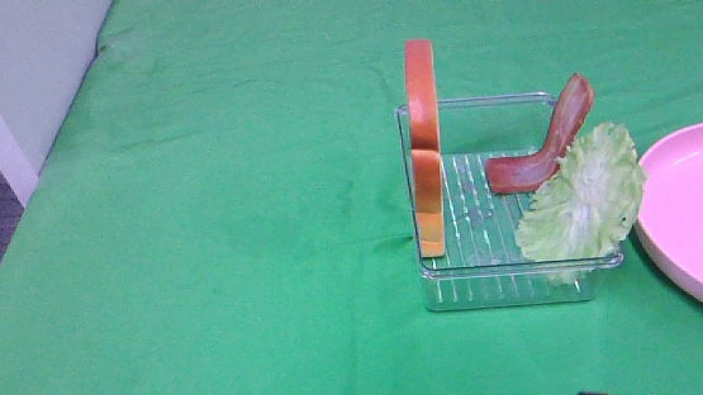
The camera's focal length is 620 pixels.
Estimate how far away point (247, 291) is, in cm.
46.3
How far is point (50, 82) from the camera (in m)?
0.591
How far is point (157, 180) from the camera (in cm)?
54.8
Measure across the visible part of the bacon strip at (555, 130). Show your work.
True span ≈ 10.4 cm
Opposite edges: (496, 191), (593, 93)
Span in the image = √((593 - 496)² + (191 - 93)²) = 138 px
